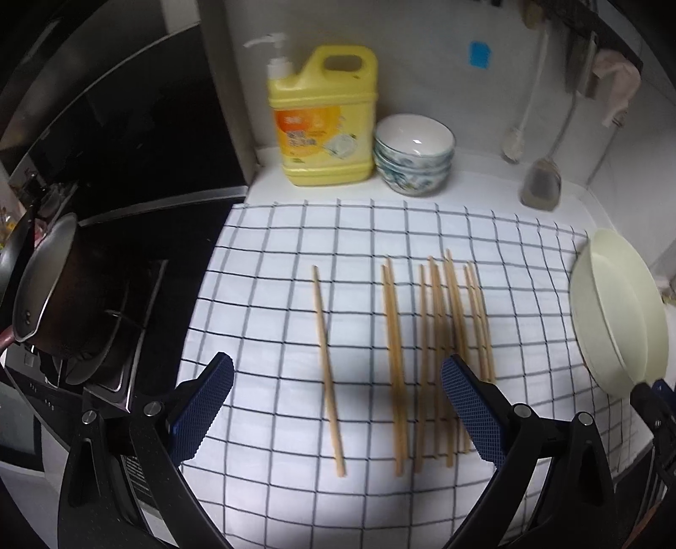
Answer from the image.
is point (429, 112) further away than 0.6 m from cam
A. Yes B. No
B
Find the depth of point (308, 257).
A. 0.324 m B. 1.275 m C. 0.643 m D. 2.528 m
A
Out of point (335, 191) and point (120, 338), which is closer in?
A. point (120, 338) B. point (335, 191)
A
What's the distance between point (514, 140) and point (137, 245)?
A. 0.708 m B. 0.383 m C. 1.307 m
A
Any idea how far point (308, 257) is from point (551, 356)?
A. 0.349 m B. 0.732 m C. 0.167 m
A
